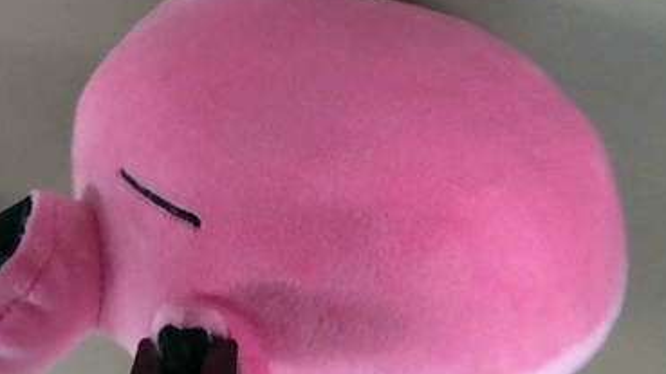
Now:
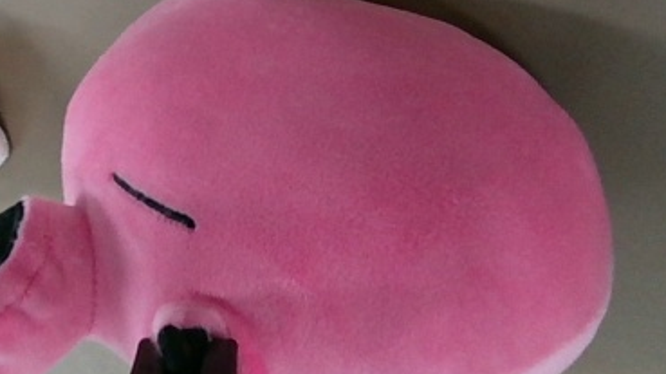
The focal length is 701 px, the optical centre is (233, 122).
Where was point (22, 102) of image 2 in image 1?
out of view
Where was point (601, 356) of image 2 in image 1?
hidden
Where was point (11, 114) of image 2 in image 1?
out of view
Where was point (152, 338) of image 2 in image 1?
on the gripper
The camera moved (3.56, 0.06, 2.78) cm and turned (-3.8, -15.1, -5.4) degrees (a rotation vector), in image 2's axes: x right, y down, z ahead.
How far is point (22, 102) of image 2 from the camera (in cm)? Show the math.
Same point in image 1: out of view, so can't triangulate
Depth ≈ 44.1 cm
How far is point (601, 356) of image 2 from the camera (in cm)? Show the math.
Same point in image 1: hidden, so can't triangulate
Depth ≈ 28.2 cm
